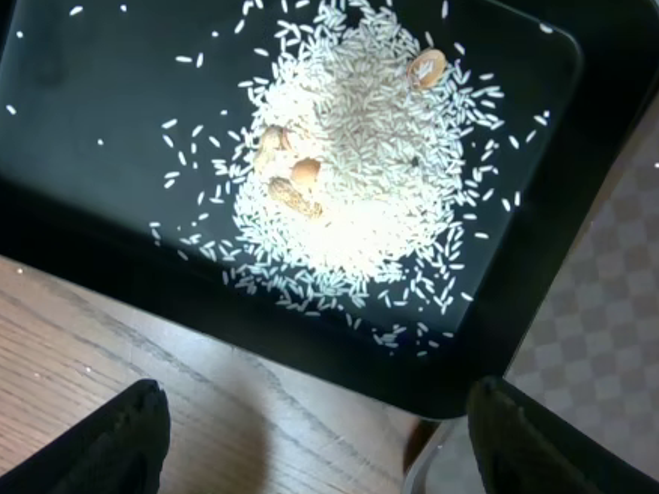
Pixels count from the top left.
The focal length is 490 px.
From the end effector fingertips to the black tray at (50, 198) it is 19.3 cm.
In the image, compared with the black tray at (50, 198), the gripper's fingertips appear lower.
